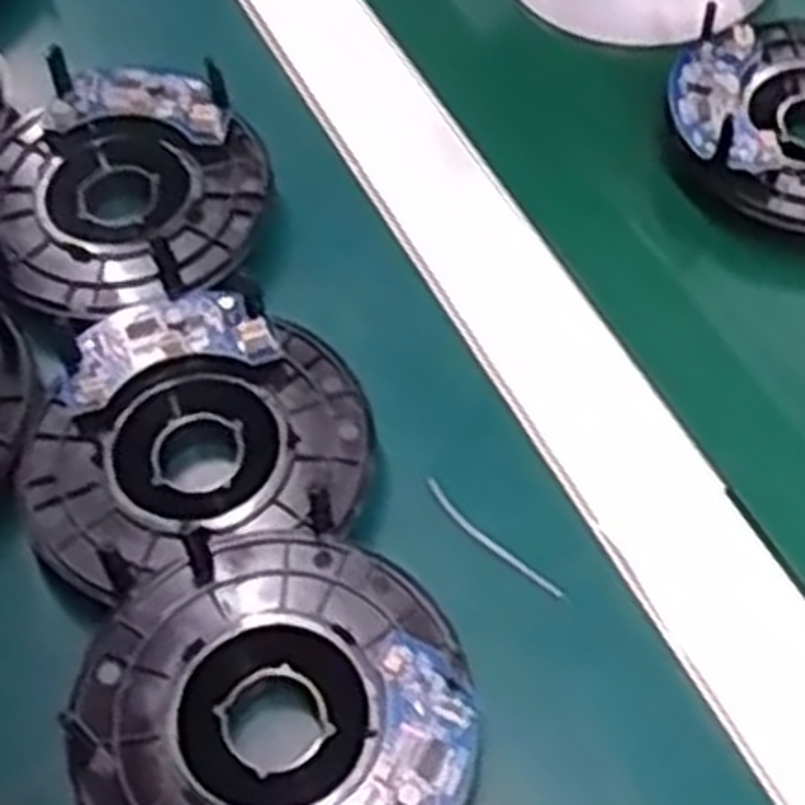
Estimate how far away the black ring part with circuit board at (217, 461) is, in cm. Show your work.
Edge pixels: (19, 500), (362, 387)
Real size ≈ 10.7 cm
Size in pixels = √((362 - 19)² + (500 - 387)²) = 361 px
Focal length ≈ 1270 px
Depth = focal length × real size / size in pixels = 1270 × 10.7 / 361 = 37.6 cm
